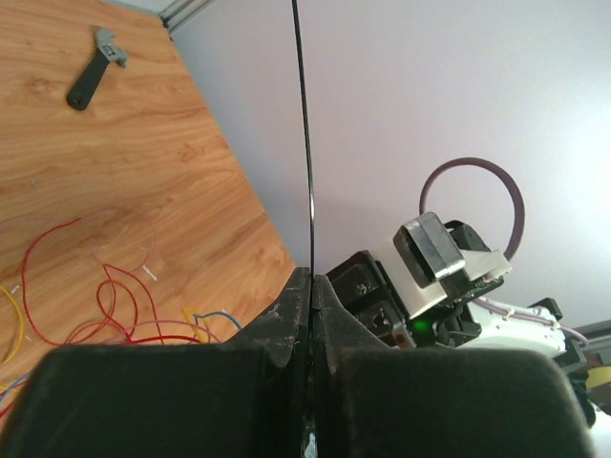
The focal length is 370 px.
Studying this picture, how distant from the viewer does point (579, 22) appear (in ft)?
2.12

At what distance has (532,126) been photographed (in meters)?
0.72

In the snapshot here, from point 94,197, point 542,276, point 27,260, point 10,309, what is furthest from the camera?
point 542,276

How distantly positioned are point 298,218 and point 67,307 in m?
0.57

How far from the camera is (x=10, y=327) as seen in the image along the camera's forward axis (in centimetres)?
32.4

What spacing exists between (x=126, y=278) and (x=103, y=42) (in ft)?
1.21

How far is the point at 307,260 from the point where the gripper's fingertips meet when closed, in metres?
0.78

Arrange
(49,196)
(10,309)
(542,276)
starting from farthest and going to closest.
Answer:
1. (542,276)
2. (49,196)
3. (10,309)

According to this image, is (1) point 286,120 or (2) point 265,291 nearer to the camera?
(2) point 265,291

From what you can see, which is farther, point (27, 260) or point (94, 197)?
point (94, 197)

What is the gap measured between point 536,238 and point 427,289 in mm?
658

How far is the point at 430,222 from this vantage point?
0.24 meters

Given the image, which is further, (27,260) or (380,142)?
(380,142)

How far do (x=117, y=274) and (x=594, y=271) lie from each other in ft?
2.95

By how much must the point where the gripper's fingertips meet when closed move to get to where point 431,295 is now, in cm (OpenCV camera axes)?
(8.5, 2.6, 11.2)

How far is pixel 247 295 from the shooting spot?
656mm

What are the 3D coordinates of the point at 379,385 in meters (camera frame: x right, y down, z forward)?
(0.006, 0.013, 0.032)

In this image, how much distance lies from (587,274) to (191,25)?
1006 mm

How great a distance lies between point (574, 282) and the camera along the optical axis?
2.625 ft

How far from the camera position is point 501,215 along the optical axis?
782 mm

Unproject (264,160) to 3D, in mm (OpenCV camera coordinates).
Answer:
(-107, -165, 861)

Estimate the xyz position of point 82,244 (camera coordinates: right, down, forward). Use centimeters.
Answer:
(-25.6, 1.4, 41.4)

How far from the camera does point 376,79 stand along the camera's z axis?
75.2cm

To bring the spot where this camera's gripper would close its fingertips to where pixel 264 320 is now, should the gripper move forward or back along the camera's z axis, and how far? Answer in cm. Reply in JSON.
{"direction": "back", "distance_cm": 5.5}

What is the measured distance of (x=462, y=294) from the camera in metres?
0.24

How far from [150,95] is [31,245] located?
356mm

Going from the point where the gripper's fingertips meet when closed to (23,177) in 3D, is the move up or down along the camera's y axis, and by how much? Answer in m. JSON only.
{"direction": "up", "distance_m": 0.075}
